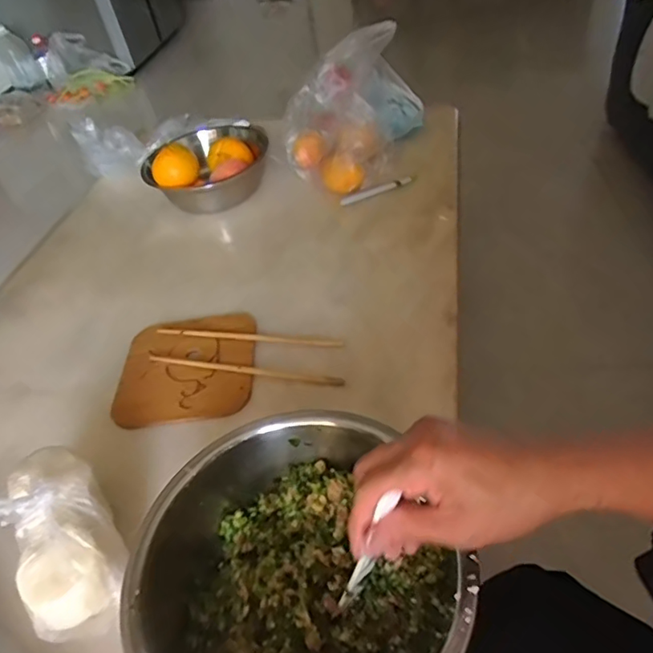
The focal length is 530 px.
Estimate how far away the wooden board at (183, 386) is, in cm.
63.3
